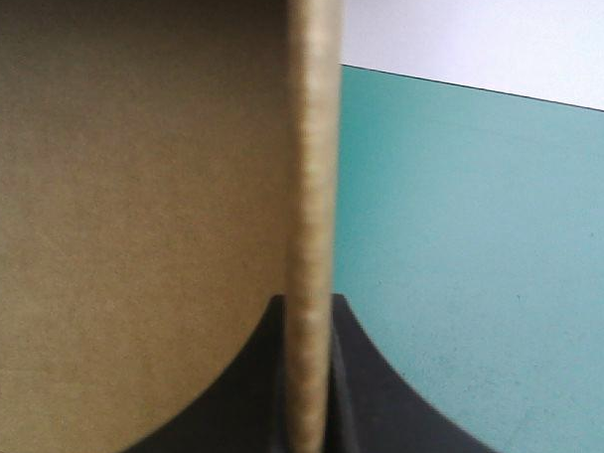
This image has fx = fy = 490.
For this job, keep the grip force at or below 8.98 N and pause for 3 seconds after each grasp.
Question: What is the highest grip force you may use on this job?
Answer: The highest grip force I may use is 8.98 N.

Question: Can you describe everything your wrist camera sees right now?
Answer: A plain tan-brown object with a blurry vertical edge fills the left half of the view, very close to the camera. To its right is a flat teal-green area, with a pale whitish region above it. Dark shapes that look like gripper parts show at the bottom, partly hidden behind the blurry edge.

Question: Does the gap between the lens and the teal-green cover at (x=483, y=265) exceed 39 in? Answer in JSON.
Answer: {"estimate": false}

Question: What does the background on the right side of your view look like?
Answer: It is a plain teal-green surface with a pale, whitish area above it.

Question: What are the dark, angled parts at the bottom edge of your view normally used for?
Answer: Gripping and holding objects

